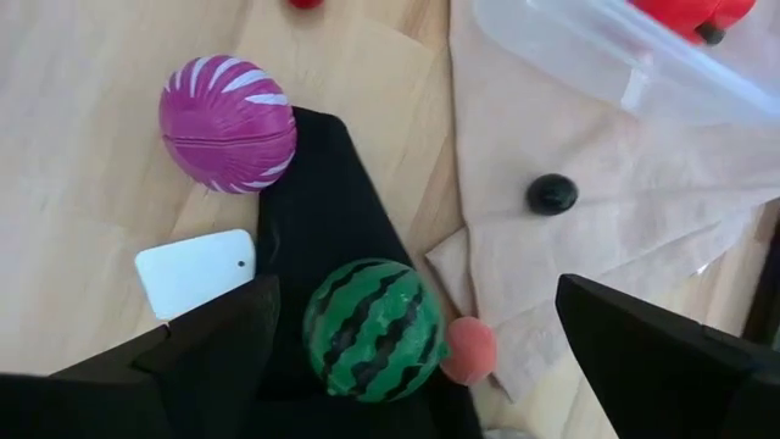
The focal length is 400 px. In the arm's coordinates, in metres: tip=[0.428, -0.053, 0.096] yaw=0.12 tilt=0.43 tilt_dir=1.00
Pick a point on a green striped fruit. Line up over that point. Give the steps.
Green striped fruit: at (372, 329)
Spot straight below the gripper: (368, 261)
Offset right in the picture ≈ -0.003 m
Offset up in the picture ≈ -0.024 m
Picture right, in the arm's axes = (cos(yaw), sin(yaw)) = (cos(0.12), sin(0.12)) = (0.993, 0.120)
Picture up, in the arm's axes = (-sin(yaw), cos(yaw)) = (-0.120, 0.993)
Move = offset right * picture right + offset up * picture up = -0.003 * (0.993, 0.120) + (-0.024) * (-0.120, 0.993) = (0.000, -0.024) m
Target = tip + move = (0.428, -0.053) + (0.000, -0.024) = (0.428, -0.077) m
Distance to move = sqrt(0.000^2 + (-0.024)^2) = 0.024 m
Lined up before the move (within 0.02 m)? 0.024 >= 0.02, so no
